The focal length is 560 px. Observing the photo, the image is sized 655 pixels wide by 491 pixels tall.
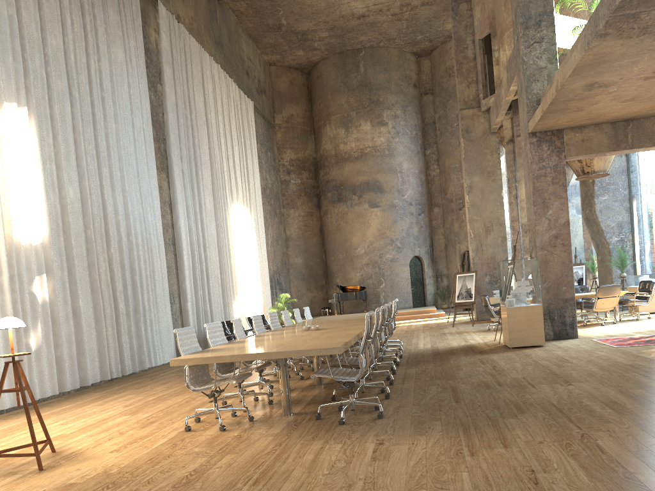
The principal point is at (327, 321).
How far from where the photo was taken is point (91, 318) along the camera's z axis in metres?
9.68

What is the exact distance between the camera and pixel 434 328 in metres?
16.3

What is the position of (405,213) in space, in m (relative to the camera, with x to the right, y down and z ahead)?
(3.40, -4.70, 24.40)

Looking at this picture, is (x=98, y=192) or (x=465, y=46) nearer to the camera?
(x=98, y=192)

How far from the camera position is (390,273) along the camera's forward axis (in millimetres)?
24293

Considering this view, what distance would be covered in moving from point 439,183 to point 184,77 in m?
14.0

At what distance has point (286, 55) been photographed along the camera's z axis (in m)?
23.9

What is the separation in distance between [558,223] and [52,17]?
31.0 ft

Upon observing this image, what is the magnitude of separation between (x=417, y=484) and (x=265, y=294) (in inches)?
684

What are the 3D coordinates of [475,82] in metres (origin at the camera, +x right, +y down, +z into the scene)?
(4.51, -7.28, 17.13)

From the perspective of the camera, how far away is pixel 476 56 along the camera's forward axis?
1698 centimetres

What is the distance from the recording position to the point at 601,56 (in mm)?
6963

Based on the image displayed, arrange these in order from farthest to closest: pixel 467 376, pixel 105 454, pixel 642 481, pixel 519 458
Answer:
pixel 467 376 → pixel 105 454 → pixel 519 458 → pixel 642 481

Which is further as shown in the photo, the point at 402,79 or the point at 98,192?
the point at 402,79

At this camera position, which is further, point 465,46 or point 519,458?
point 465,46

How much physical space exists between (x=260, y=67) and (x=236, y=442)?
71.4 ft

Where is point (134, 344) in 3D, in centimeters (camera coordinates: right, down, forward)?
(-378, 46, 1099)

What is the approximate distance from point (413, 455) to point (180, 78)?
1343cm

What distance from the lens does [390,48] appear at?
78.9 feet

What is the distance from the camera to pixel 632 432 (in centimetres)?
414

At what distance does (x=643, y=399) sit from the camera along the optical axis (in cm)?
516

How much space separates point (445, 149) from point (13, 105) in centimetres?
1970

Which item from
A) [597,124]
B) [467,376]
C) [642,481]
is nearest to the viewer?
[642,481]
